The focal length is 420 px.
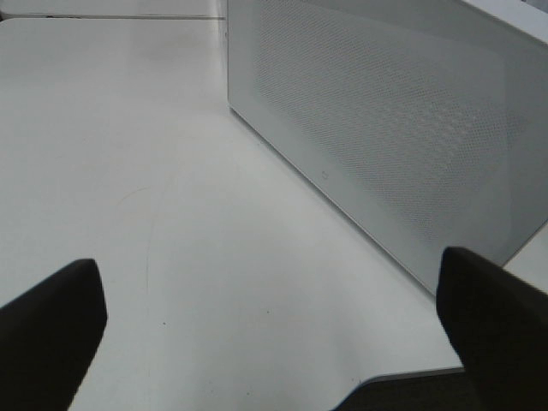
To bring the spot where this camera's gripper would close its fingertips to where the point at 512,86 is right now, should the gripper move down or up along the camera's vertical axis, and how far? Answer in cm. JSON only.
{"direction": "up", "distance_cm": 8.9}

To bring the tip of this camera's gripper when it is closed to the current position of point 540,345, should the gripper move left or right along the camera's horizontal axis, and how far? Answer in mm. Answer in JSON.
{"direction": "right", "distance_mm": 51}

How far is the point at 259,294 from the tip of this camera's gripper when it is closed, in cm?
27.9

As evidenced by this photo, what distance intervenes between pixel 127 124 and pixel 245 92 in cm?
15.2

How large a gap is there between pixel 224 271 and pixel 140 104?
0.869 feet

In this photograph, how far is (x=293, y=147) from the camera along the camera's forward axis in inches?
18.22

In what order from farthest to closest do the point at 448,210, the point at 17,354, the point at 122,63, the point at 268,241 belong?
the point at 122,63
the point at 268,241
the point at 448,210
the point at 17,354

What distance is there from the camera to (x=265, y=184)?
0.475 metres

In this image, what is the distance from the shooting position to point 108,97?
0.549m

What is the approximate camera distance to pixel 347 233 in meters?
0.442

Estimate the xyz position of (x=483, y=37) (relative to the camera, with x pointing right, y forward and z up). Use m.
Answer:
(0.121, 0.244, 0.086)

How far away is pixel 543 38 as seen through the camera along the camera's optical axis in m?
0.218

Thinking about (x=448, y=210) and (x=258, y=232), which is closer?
(x=448, y=210)

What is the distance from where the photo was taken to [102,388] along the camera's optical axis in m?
0.333

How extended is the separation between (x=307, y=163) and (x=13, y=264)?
0.299 m

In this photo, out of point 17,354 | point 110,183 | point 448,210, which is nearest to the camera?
point 17,354

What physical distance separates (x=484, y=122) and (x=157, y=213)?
312 millimetres

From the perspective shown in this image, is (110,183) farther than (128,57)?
No

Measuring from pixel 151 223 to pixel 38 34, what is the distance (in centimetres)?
39.1

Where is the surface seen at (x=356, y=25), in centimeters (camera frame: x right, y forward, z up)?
(6.2, 31.5, 12.0)

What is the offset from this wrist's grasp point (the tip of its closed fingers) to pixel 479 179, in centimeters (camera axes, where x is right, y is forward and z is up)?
(14.1, 16.9, 3.7)

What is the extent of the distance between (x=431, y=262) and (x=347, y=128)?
13.8 centimetres

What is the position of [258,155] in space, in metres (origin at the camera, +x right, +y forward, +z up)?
(-0.017, 0.503, 0.037)

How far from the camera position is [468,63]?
0.848 feet

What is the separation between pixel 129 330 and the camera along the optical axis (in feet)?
1.187

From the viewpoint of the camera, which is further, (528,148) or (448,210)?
(448,210)

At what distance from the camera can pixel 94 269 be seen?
0.385 feet
